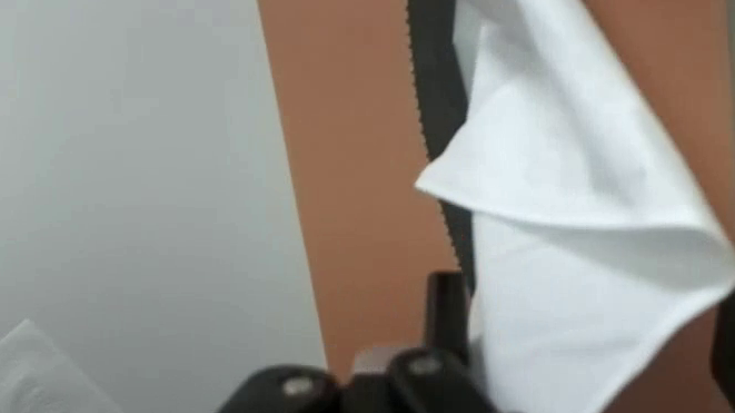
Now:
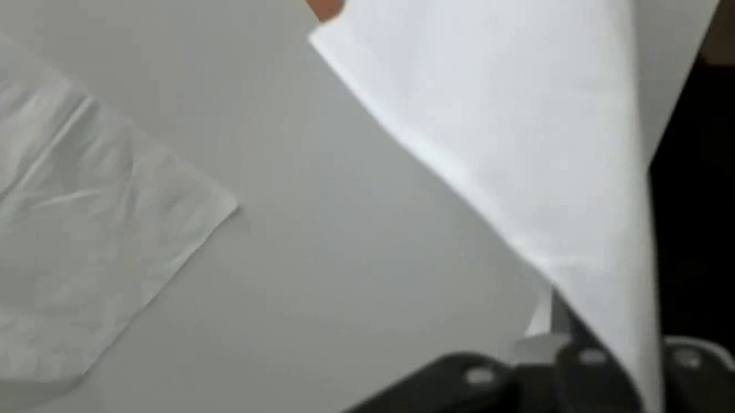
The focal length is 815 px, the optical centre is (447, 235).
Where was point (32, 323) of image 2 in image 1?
out of view
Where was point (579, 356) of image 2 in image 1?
on the gripper
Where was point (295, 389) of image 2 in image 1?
out of view
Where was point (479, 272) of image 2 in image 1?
out of view
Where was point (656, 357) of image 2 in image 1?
on the gripper
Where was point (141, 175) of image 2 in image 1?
out of view
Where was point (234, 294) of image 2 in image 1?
out of view
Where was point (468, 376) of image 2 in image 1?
on the gripper
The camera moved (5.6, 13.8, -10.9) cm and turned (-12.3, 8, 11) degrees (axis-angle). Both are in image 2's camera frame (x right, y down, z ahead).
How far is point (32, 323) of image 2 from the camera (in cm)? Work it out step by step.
In image 1: out of view, so can't triangulate
Depth ≈ 52.2 cm
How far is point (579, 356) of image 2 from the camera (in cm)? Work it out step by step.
In image 1: it moves with the camera, so can't triangulate
Depth ≈ 12.8 cm
